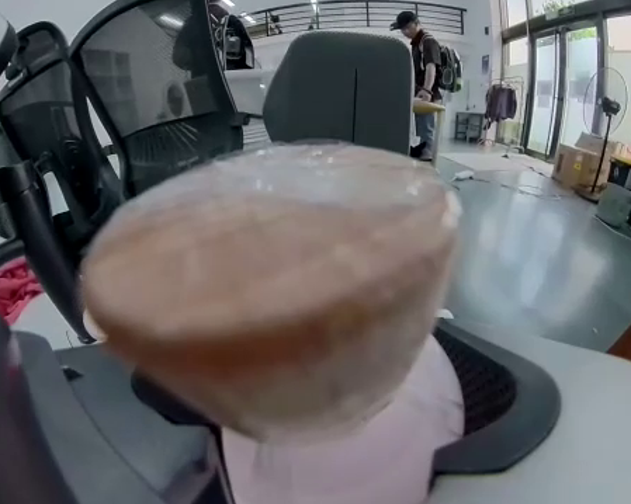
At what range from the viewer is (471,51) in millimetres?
2361

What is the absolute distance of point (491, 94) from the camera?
7.572 feet

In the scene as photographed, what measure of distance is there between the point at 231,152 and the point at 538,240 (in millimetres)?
1537

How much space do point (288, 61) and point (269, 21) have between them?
5.034 metres

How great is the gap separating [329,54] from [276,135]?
242 mm

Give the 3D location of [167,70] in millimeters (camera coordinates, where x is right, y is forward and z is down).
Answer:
(-370, 343, -404)

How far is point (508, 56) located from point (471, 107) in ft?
4.110

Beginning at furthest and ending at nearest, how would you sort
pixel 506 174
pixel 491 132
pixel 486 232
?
pixel 491 132 > pixel 506 174 > pixel 486 232

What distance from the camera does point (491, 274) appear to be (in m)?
0.752

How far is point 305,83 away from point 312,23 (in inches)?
191.76

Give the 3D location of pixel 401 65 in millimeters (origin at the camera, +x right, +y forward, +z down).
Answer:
(195, 355, -438)

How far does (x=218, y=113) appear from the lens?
45.6 cm

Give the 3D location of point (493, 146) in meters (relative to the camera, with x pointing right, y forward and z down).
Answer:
(3.234, 2.730, -1.814)

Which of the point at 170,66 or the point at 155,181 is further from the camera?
the point at 155,181

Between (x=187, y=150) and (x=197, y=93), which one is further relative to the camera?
(x=187, y=150)

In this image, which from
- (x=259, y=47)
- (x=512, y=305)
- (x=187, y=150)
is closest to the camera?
(x=187, y=150)

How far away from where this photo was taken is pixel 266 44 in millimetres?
3166

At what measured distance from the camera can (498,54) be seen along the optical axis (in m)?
1.930

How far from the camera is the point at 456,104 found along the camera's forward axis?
3287 mm

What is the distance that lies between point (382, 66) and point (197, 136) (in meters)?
0.513

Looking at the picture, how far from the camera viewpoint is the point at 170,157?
20.49 inches

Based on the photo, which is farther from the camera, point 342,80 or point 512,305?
point 512,305

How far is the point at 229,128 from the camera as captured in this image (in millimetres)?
485
